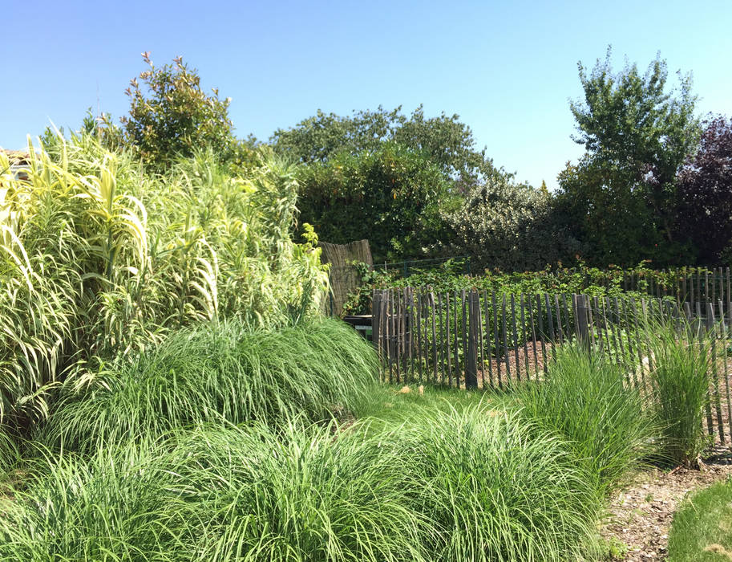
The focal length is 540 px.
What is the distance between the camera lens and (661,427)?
4254mm

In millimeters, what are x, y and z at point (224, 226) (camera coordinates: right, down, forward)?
(-1416, -543, 5426)

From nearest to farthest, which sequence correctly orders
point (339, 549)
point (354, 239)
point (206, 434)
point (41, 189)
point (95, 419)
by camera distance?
point (339, 549) < point (206, 434) < point (95, 419) < point (41, 189) < point (354, 239)

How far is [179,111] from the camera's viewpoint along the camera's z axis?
8.91 meters

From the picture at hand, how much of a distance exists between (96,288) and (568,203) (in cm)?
1169

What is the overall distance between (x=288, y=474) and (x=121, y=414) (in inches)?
61.4

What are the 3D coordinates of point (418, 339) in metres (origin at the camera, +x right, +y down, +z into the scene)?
(0.72, 0.79, 7.38)

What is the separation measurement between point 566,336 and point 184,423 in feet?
15.2

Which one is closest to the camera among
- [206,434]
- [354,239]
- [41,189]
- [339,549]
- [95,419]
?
[339,549]

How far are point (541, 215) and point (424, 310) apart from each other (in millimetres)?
6621

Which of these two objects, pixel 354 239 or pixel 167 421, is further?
pixel 354 239

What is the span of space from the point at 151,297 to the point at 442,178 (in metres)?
10.3

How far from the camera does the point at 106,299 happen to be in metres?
4.12

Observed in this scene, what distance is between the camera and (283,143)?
3478 cm

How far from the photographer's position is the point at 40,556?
213 centimetres

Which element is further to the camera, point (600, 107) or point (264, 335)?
point (600, 107)

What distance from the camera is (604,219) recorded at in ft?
43.0

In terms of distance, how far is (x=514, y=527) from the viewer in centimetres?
274

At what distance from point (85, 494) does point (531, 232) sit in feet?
39.3

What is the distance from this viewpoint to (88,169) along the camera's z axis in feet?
15.4

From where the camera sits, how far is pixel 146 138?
29.5 feet

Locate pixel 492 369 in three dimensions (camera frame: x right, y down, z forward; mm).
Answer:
(1725, 1206, 7363)

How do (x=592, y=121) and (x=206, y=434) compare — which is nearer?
(x=206, y=434)
